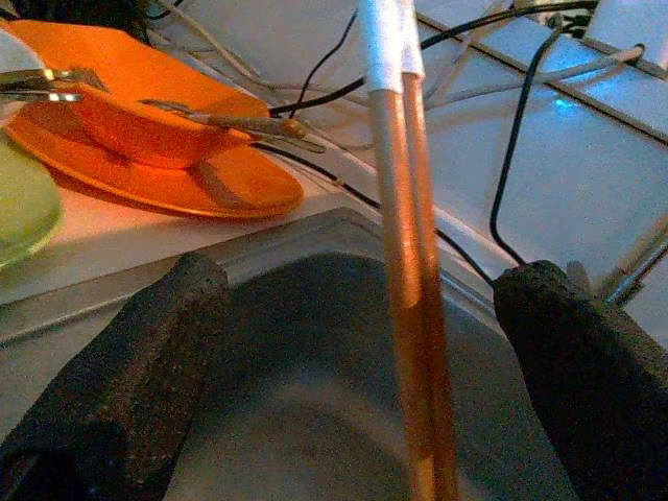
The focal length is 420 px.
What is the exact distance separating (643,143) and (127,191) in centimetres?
43.0

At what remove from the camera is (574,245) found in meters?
0.422

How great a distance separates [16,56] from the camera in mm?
213

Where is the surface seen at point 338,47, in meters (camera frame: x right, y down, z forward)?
(0.007, -0.219, 0.463)

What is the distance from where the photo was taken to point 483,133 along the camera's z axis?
437 millimetres

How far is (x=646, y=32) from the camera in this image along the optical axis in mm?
336

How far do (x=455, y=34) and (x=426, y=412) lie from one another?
1.195ft

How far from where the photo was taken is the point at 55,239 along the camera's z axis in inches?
8.21

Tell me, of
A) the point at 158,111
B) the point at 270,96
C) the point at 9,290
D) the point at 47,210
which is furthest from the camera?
the point at 270,96

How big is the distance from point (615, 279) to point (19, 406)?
0.430 metres

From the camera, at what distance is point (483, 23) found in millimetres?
372

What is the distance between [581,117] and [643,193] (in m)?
0.091

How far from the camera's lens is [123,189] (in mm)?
260

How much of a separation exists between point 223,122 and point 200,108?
0.136m

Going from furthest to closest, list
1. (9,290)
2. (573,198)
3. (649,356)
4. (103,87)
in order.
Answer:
(573,198)
(103,87)
(9,290)
(649,356)

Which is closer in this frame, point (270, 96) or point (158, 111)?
point (158, 111)

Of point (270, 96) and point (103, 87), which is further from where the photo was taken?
point (270, 96)

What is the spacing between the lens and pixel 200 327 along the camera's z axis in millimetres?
80

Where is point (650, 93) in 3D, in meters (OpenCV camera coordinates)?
(0.270, -0.128, 0.351)

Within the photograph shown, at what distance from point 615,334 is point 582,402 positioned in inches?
0.53

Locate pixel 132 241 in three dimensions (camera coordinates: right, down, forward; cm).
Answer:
(-11.6, -0.2, 24.1)

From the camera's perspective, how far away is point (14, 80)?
0.196 m

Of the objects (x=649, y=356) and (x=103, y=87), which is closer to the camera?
(x=649, y=356)
